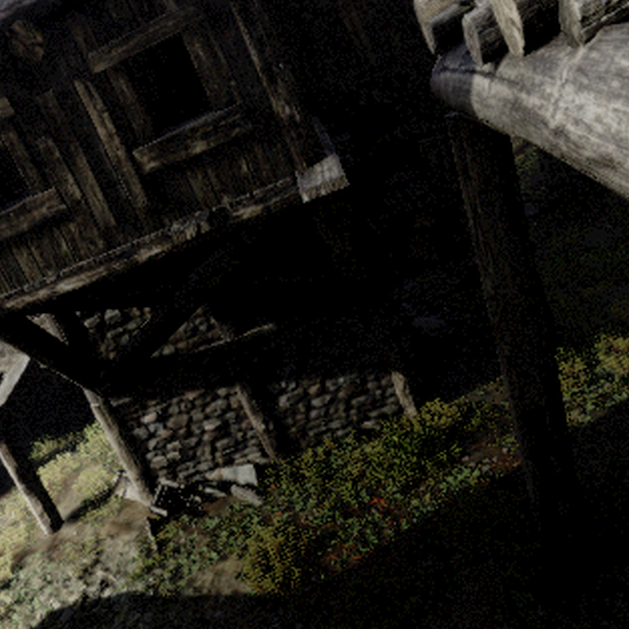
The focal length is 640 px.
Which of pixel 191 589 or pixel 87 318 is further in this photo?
pixel 87 318

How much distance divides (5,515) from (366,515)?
8.51 metres

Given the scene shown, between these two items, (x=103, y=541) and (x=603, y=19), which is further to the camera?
(x=103, y=541)

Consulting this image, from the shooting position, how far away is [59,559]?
11.0 meters

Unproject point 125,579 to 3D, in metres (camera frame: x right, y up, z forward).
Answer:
(-3.01, -4.18, 9.89)

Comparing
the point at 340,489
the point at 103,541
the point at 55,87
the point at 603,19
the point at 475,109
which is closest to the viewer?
the point at 603,19

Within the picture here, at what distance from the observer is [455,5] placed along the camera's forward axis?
15.3ft

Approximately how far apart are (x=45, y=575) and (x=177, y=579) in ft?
10.0

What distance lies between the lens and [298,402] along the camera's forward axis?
36.2 feet

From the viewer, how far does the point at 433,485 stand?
950cm

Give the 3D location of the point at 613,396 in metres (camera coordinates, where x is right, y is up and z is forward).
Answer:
(3.94, -1.11, 9.78)

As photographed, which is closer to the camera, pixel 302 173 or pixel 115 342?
pixel 302 173

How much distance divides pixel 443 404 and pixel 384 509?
2666mm

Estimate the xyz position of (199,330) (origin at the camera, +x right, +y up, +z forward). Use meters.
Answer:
(-1.92, -0.27, 10.37)

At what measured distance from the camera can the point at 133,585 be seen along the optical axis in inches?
383

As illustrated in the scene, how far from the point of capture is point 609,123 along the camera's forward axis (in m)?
2.16

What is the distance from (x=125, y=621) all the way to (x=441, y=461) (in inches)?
201

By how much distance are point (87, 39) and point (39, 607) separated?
28.9 ft

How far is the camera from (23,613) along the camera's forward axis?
10.1 meters

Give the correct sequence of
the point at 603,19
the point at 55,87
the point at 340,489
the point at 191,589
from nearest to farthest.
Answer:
the point at 603,19, the point at 55,87, the point at 191,589, the point at 340,489

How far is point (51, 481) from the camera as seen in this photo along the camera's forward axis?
1389cm

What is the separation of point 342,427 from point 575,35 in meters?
9.25

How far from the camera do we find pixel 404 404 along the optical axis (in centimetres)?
1122
